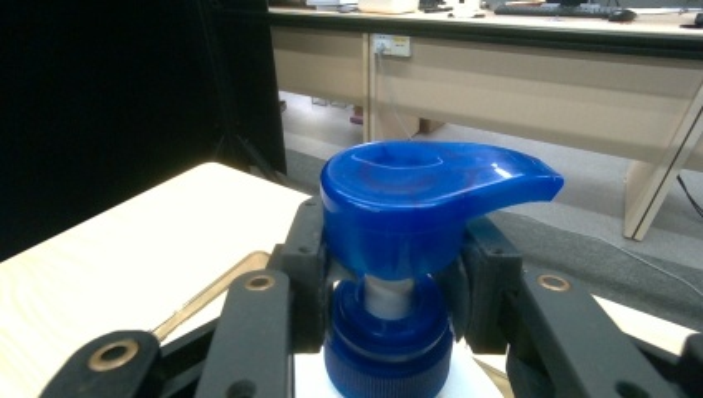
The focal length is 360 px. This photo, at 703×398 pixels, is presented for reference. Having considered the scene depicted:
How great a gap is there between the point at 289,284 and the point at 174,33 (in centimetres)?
149.2

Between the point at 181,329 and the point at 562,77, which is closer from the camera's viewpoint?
the point at 181,329

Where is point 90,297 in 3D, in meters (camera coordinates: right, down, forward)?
(-0.298, 0.113, 0.409)

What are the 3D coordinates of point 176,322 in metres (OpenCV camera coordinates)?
(-0.183, 0.130, 0.377)

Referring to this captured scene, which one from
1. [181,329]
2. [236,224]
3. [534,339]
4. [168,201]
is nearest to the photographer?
[534,339]

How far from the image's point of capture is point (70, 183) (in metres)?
1.146

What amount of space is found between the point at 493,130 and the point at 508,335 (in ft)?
5.153

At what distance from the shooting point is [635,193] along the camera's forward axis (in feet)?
4.770

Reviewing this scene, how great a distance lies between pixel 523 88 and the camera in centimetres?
136.0

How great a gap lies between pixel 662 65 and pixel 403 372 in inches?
58.69

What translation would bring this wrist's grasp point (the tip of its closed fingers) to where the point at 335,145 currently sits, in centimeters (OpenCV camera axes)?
(-10.1, -33.0, 206.2)

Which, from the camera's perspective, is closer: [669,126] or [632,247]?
[669,126]

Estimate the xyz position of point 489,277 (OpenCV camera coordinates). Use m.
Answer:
(0.029, 0.016, 0.074)

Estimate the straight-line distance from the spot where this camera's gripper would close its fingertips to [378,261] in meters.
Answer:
0.042

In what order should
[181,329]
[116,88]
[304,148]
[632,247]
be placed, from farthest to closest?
1. [304,148]
2. [632,247]
3. [116,88]
4. [181,329]

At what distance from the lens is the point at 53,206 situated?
112.8cm

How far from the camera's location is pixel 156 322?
379 mm

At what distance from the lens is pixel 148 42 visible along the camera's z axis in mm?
1220

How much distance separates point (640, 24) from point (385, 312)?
1.615 m

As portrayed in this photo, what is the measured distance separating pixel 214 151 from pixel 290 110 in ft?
3.945

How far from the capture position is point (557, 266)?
52.38 inches

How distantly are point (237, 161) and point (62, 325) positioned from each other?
1.266 meters

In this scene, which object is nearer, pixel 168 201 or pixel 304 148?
pixel 168 201

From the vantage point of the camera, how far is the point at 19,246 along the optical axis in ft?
3.559

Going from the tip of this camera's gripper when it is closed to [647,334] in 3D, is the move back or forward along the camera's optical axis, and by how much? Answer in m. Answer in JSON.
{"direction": "forward", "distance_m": 0.238}

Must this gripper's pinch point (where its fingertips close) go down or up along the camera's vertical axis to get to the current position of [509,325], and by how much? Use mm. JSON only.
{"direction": "down", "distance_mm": 19}

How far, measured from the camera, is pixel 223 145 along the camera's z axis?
154.9 centimetres
